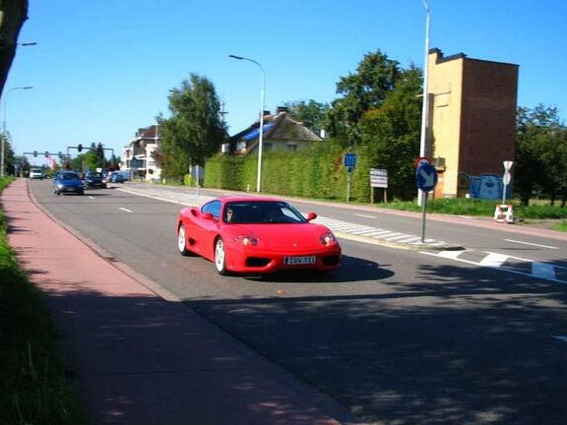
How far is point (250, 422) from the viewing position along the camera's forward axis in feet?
14.3

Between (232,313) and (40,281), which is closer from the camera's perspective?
(232,313)

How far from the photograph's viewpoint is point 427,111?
3410cm

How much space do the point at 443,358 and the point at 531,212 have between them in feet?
84.7

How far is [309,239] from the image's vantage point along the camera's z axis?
33.4 feet

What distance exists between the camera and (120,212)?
25401mm

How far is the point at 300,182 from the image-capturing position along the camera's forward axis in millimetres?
47209

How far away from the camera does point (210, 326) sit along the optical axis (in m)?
7.04

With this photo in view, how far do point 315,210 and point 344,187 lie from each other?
11485 millimetres

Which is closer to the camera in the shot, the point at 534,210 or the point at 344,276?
the point at 344,276

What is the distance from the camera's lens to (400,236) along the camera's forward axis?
1750cm

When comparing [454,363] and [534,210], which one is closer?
[454,363]

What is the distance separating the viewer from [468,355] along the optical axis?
6.13 meters

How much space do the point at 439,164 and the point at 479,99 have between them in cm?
458

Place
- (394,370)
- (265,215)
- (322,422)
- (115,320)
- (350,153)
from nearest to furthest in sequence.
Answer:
(322,422)
(394,370)
(115,320)
(265,215)
(350,153)

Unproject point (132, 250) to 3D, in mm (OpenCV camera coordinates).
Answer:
(-3139, 787, 13592)

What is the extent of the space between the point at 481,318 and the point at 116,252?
795cm

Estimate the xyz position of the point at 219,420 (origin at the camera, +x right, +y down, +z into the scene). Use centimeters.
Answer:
(-43, 138, 434)

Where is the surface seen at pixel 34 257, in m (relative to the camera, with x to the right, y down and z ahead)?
(-4.42, 0.80, 11.61)

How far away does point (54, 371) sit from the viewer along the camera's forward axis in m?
4.73

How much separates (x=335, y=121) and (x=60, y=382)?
62.1 m

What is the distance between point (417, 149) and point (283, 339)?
116 ft

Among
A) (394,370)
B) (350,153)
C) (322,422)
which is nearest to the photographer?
(322,422)
